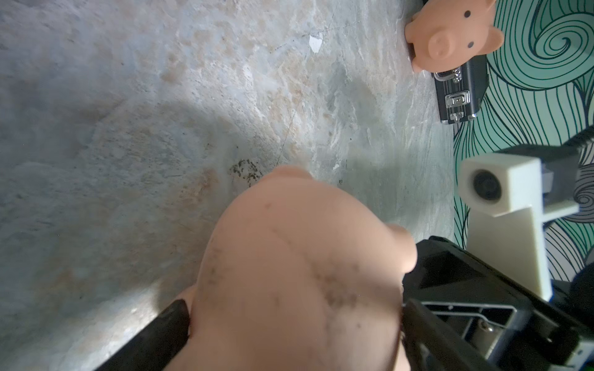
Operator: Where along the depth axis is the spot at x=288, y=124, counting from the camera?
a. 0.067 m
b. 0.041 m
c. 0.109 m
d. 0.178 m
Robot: d
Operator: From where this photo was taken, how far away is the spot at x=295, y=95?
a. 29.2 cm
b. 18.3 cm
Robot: b
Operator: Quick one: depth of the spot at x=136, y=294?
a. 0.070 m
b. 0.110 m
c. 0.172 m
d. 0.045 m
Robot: b
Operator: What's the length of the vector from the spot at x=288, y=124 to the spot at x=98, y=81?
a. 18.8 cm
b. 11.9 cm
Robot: b
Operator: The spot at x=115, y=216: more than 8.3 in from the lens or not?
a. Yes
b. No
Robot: b
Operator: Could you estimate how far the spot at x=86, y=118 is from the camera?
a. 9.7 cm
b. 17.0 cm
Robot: a
